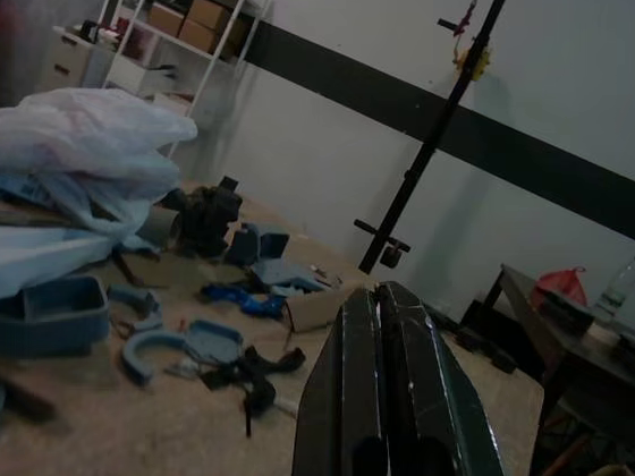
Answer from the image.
How far away from the viewer does the surface at x=477, y=356 sit?
=> 68.1 cm
depth of the surface at x=66, y=438
=> 25.8 cm
For this image, determine the depth of the surface at x=430, y=419.
=> 6.7 cm
For this image, determine the depth of the surface at x=176, y=222.
=> 57.1 cm
